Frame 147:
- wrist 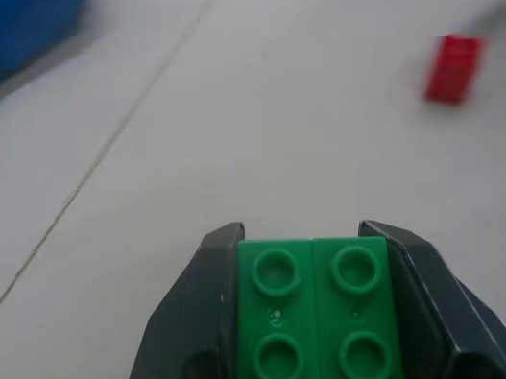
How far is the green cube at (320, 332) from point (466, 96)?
approximately 27.2 cm
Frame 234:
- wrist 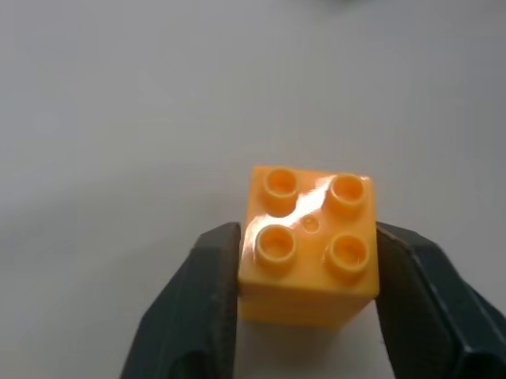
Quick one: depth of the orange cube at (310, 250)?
approximately 8.6 cm
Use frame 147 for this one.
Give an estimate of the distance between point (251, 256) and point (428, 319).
approximately 3.5 cm
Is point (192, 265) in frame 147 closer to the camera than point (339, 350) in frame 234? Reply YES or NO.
YES
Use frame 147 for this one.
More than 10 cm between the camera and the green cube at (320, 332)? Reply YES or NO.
NO
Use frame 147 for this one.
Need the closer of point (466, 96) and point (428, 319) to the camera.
point (428, 319)
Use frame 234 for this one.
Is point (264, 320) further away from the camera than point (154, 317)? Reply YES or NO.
YES
